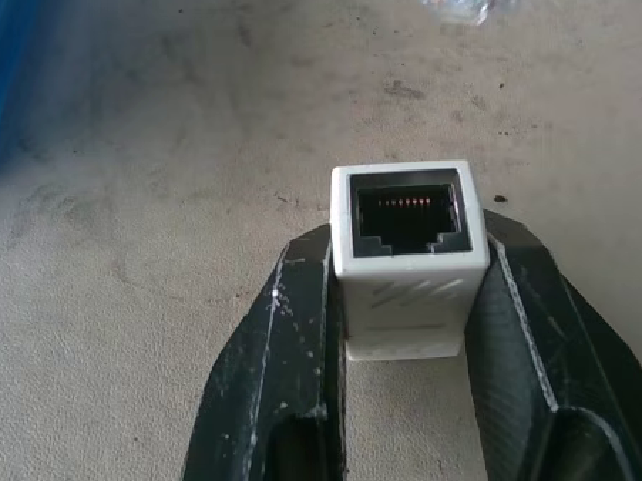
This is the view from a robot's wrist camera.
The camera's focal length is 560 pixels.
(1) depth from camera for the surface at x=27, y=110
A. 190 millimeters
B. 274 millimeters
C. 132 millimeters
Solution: C
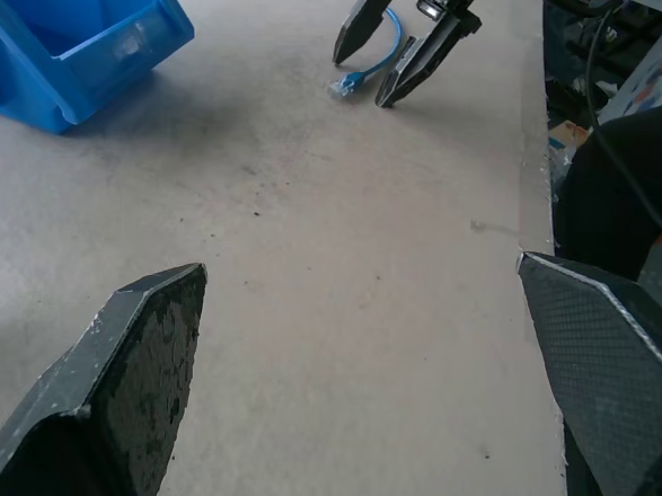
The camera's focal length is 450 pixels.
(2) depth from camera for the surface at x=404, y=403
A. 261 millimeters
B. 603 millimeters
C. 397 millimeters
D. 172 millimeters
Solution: D
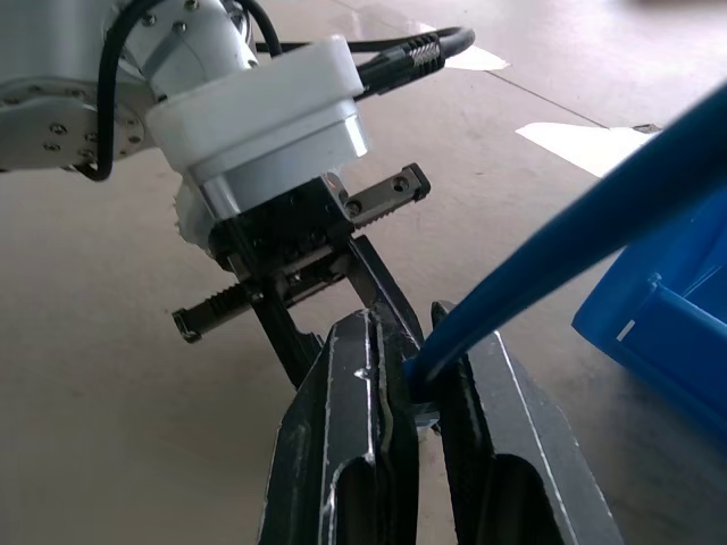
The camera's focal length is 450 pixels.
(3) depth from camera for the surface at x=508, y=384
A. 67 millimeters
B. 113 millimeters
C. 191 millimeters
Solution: A
